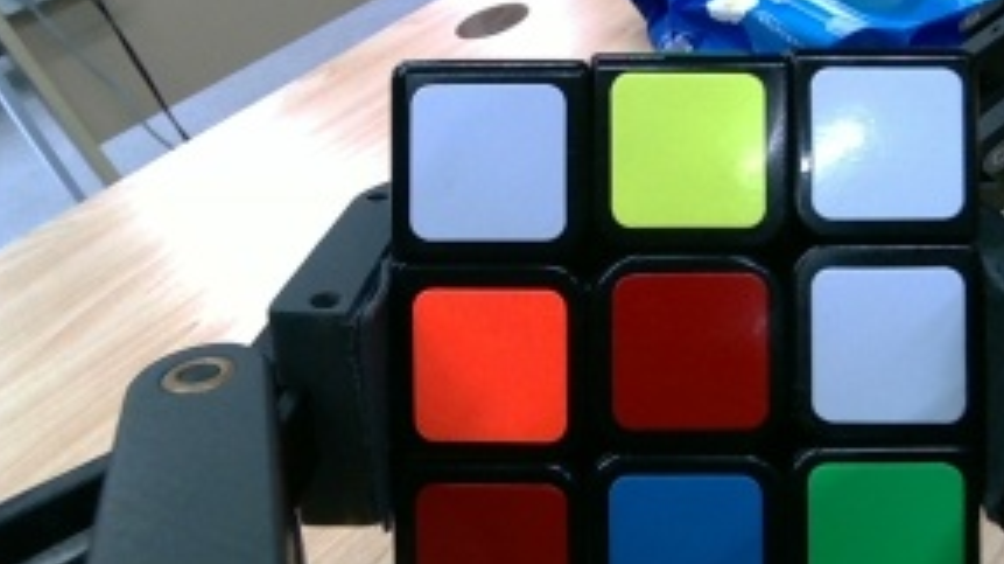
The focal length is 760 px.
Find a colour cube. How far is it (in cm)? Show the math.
Location: (687, 296)
Edges: (393, 343), (977, 343)
Size in the image = 977 − 393 = 584 px
Physical size ≈ 6.2 cm
Depth = focal length × physical size / size in the image = 760 × 6.2 / 584 = 8.1 cm
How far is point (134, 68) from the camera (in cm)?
140.9
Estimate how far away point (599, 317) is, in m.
0.081
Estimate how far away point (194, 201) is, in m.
0.395
